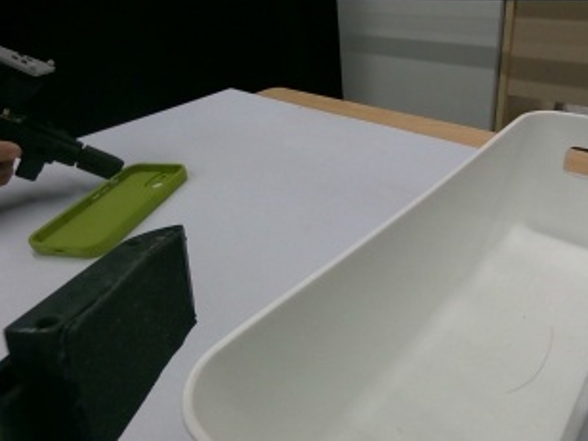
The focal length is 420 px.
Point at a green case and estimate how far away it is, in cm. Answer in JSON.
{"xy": [92, 226], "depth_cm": 38.2}
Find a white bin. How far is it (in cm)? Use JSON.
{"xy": [432, 342], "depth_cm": 23.9}
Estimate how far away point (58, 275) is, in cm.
32.6
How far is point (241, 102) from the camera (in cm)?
67.9
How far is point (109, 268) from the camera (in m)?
0.070
